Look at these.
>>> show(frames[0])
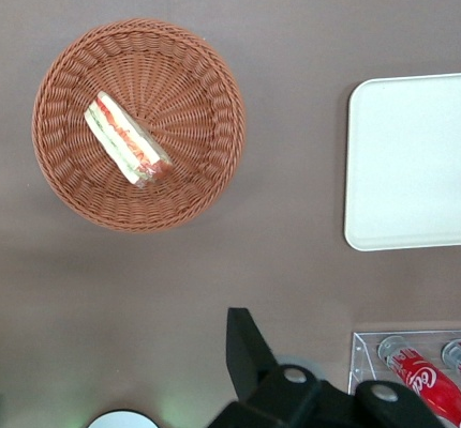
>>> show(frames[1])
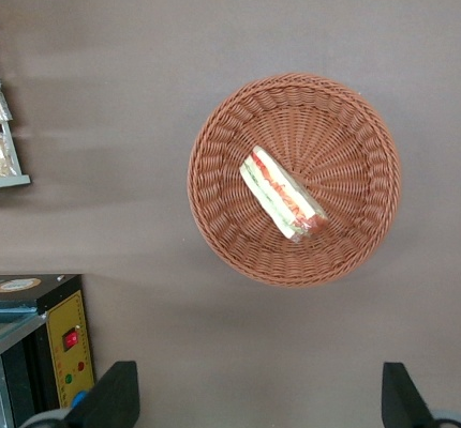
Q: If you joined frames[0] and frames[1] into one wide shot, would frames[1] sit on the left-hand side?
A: Yes.
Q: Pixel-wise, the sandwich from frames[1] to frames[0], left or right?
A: Left.
